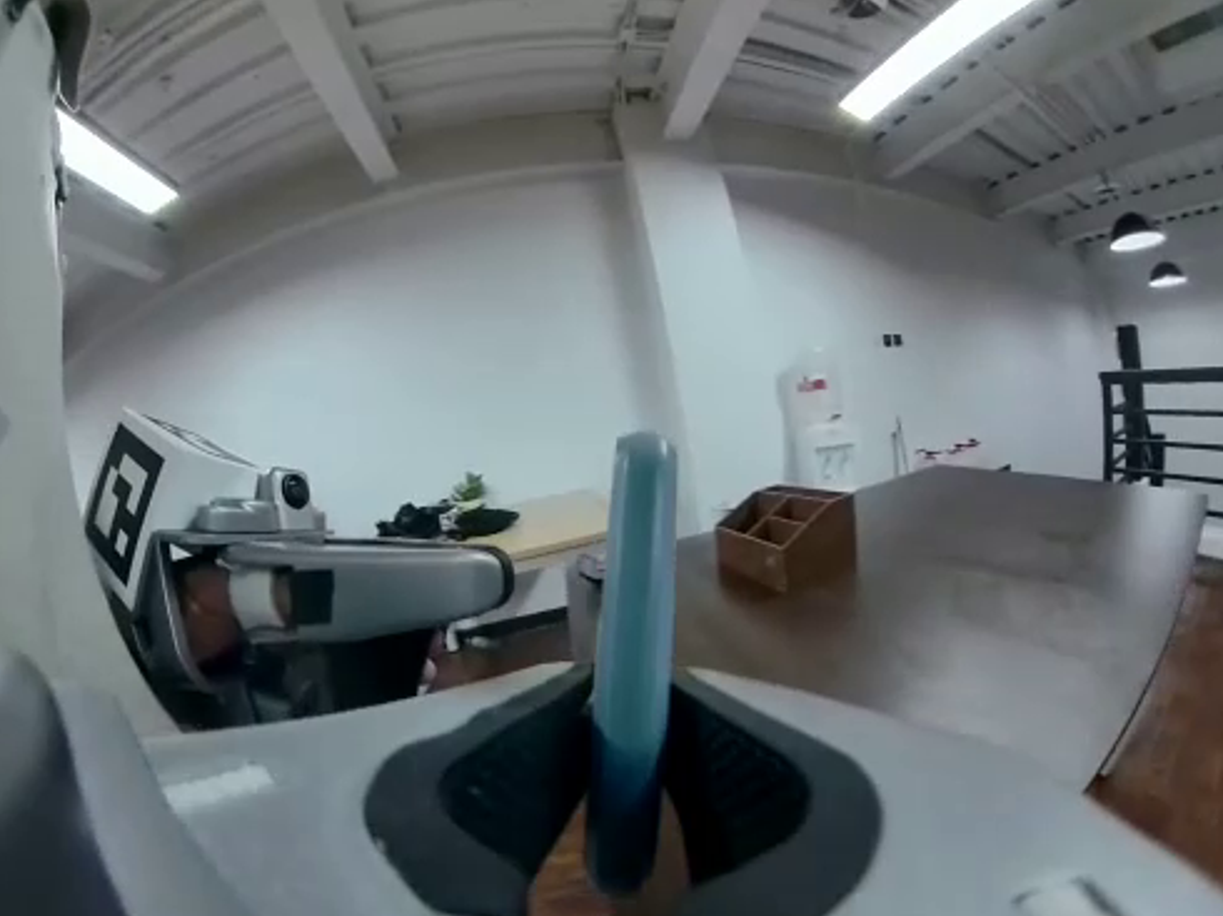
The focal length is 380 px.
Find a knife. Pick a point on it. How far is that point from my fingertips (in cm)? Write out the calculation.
Where the fingertips would meet: at (596, 663), depth ≈ 10.7 cm
Knife: at (635, 657), depth ≈ 8.7 cm
Ahead = object depth − fingertip depth = 8.7 − 10.7 = -2.0 cm
Right of the fingertips ≈ 1.1 cm
Down from the fingertips ≈ -1.1 cm
Distance = √(ahead² + right² + down²) = √((-2.0)² + 1.1² + (-1.1)²) = 2.5 cm
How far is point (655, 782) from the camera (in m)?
0.080
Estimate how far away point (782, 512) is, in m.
0.630
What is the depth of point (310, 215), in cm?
149.6
